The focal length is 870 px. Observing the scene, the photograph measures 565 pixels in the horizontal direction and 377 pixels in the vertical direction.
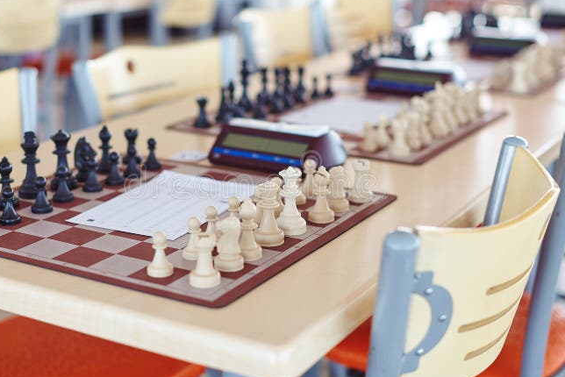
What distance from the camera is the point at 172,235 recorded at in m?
1.26

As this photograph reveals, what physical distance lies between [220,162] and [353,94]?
2.69ft

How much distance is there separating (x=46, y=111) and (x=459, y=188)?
112 inches

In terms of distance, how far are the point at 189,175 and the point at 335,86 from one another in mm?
1028

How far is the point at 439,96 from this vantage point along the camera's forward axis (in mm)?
1929

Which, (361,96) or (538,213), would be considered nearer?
(538,213)

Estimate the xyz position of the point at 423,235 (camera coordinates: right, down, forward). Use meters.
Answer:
(0.15, 0.05, 0.94)

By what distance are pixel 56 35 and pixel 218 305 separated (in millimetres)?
3446

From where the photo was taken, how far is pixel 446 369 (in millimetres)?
1091

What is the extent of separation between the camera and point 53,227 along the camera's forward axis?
1.29 metres

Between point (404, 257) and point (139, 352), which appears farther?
point (139, 352)

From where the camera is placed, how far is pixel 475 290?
1.04 m

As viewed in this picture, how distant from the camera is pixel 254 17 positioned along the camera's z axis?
10.1ft

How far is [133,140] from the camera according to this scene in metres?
1.57

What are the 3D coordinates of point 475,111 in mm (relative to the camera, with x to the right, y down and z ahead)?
(455, -182, 2061)

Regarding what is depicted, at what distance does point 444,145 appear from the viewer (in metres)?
1.80

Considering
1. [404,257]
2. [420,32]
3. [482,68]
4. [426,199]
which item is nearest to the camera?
[404,257]

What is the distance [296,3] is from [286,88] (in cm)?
516

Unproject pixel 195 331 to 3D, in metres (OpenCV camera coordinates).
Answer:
(-0.10, 0.16, 0.97)

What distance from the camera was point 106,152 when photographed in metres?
1.57

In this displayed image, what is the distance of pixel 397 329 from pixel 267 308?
6.2 inches

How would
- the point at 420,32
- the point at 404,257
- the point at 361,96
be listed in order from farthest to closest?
the point at 420,32 > the point at 361,96 > the point at 404,257

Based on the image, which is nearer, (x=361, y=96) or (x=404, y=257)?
(x=404, y=257)
